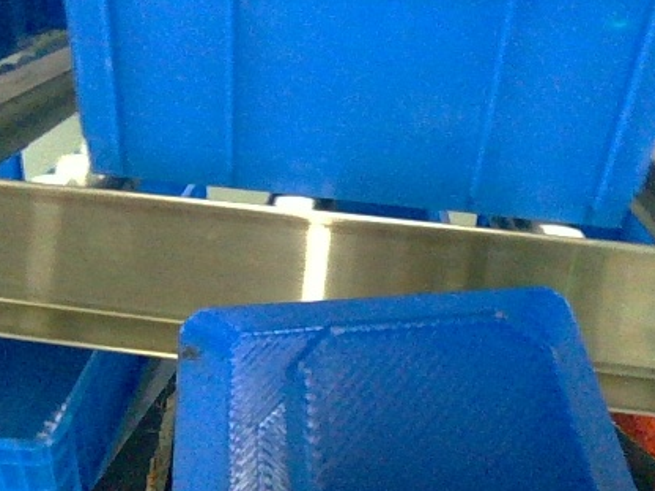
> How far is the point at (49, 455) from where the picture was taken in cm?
69.0 centimeters
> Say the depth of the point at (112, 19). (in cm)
31.4 centimeters
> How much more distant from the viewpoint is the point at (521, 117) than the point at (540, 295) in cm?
25.0 centimeters
